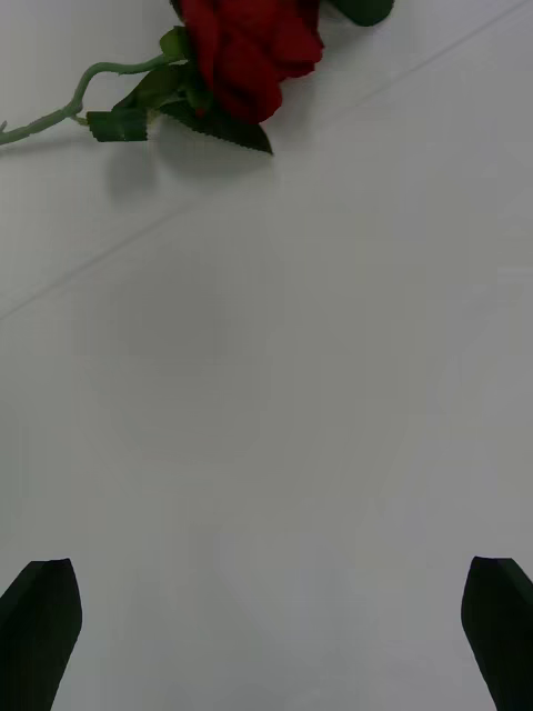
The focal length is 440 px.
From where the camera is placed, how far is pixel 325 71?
0.784 feet

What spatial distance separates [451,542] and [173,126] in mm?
282

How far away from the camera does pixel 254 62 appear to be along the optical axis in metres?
0.202

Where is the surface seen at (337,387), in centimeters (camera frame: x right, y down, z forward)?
(4.2, 1.7, 24.0)

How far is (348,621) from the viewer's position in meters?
0.240

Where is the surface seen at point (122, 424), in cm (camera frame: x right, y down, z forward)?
(-8.5, 4.2, 26.8)

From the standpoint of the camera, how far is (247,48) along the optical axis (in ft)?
0.647

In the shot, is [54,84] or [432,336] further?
[54,84]

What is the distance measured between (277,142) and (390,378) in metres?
0.146

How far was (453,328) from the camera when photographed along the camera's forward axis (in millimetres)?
226

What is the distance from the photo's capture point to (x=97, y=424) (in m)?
0.272

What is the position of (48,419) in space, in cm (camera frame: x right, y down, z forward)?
(-13.7, 4.0, 27.9)

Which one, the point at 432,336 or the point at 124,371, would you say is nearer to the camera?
the point at 432,336

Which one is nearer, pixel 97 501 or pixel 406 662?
pixel 406 662

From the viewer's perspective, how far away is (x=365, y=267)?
9.28 inches

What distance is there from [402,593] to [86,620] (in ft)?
0.645

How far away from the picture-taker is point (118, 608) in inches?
10.64

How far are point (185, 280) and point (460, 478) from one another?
18.6 centimetres

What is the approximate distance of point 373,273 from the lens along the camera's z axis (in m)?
0.235

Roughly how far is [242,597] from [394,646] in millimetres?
87

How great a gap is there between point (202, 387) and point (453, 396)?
0.138 meters
